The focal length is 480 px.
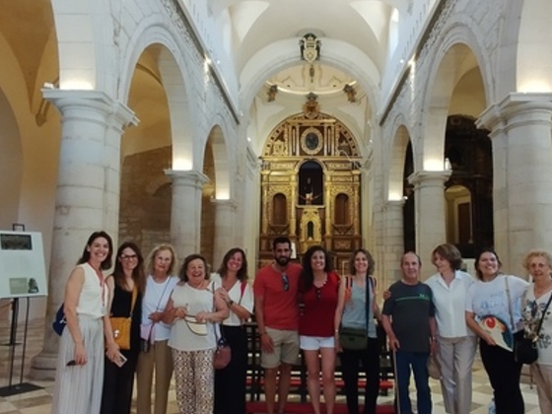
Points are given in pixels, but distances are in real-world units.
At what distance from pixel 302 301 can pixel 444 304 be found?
1.12 meters

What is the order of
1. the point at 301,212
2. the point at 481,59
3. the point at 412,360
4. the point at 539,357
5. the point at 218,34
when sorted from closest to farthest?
the point at 539,357
the point at 412,360
the point at 481,59
the point at 218,34
the point at 301,212

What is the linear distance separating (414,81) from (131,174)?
1077cm

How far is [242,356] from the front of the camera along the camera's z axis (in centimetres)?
382

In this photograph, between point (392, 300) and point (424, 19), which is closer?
point (392, 300)

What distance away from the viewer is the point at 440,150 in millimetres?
9921

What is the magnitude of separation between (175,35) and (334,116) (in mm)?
16306

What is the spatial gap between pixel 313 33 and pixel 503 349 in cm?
1536

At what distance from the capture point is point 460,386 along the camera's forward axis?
3550mm

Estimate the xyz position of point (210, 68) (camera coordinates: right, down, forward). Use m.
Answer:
(-1.64, -3.51, 12.37)

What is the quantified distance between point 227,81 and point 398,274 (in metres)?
7.97

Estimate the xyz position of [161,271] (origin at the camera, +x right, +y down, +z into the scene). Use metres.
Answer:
(-0.85, 0.48, 3.66)

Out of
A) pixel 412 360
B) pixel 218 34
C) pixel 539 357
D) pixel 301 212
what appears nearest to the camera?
pixel 539 357

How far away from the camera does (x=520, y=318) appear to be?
328 cm

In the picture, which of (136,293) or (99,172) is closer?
(136,293)

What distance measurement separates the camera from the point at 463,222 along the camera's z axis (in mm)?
18287

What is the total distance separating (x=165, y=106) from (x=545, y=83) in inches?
497

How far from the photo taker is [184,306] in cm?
352

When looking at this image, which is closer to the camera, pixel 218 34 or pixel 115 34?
pixel 115 34

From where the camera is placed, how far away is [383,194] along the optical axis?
15506 mm

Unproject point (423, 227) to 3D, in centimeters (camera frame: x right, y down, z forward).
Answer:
(317, 43, 1010)

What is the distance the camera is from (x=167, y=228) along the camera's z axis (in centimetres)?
1779

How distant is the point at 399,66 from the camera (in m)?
12.9
